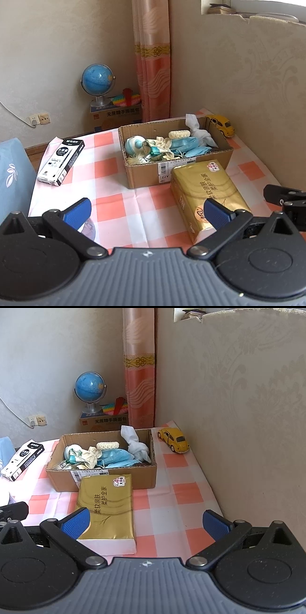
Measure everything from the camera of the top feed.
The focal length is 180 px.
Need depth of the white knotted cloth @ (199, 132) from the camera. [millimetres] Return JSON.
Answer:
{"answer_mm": 414}
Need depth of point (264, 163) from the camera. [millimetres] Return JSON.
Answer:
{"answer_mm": 401}
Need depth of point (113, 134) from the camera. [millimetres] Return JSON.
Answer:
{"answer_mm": 504}
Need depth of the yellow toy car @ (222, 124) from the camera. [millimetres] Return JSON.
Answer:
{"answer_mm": 481}
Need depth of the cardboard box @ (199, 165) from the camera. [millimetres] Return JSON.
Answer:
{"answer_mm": 315}
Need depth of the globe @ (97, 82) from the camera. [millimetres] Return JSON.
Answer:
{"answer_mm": 972}
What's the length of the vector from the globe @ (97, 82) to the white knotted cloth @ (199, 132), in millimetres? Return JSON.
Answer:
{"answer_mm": 806}
